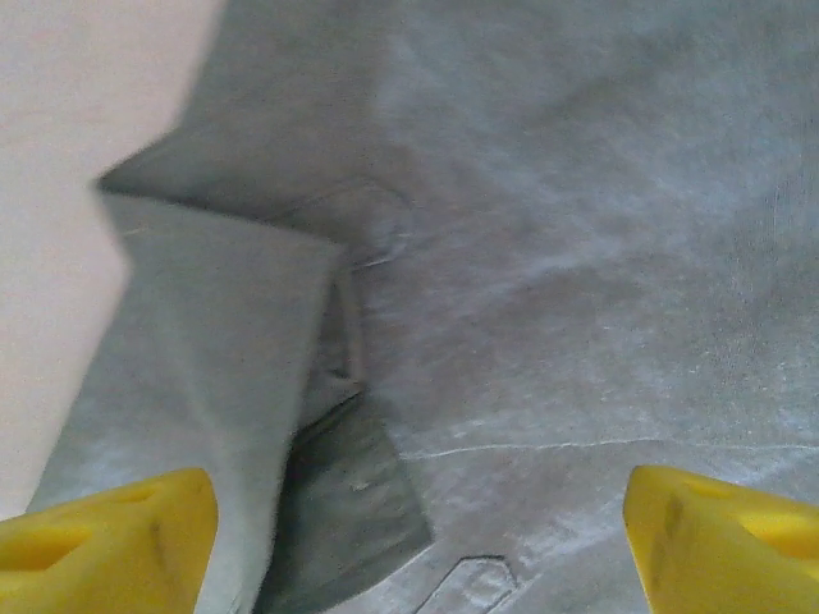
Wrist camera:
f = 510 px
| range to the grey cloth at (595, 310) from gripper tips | 86 millimetres |
